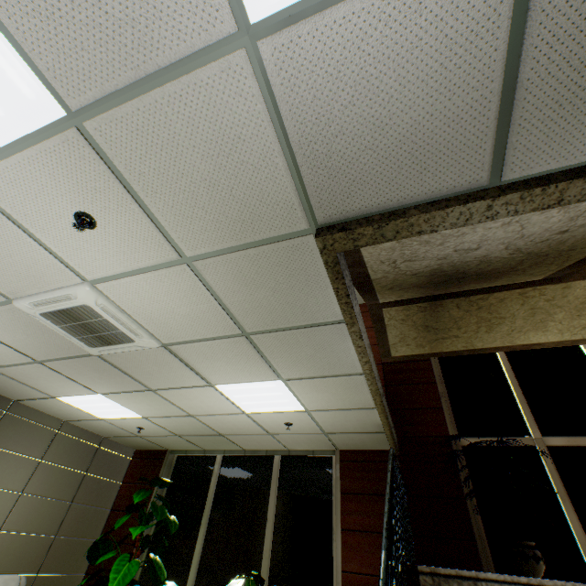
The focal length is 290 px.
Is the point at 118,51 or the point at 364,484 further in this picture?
the point at 364,484

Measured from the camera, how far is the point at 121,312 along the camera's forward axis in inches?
108

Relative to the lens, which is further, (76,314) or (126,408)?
(126,408)

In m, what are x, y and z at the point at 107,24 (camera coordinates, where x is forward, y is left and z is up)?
(1.22, 0.77, 1.12)

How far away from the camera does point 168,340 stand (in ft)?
10.1

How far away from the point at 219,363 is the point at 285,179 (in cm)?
239

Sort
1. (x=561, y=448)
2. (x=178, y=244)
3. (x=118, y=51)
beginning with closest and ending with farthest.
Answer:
(x=118, y=51)
(x=178, y=244)
(x=561, y=448)

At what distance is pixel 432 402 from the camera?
561 centimetres

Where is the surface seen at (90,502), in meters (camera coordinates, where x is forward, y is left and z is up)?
(5.96, 4.13, -4.26)

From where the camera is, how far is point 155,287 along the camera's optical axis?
2457 mm

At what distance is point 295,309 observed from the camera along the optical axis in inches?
99.0

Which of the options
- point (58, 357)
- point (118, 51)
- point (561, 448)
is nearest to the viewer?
point (118, 51)

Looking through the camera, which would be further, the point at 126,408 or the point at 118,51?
the point at 126,408

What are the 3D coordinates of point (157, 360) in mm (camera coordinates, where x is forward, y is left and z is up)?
(3461, 1606, -795)

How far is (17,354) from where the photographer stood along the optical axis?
12.1 ft

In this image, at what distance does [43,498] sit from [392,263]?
7.14 meters

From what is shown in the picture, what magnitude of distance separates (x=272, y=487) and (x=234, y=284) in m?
5.08

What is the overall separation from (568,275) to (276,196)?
4767 mm

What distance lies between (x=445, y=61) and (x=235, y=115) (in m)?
0.94

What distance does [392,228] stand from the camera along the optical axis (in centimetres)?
173

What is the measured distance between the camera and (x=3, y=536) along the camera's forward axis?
4668 mm

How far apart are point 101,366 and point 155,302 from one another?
185cm

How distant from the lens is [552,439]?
4.79 m
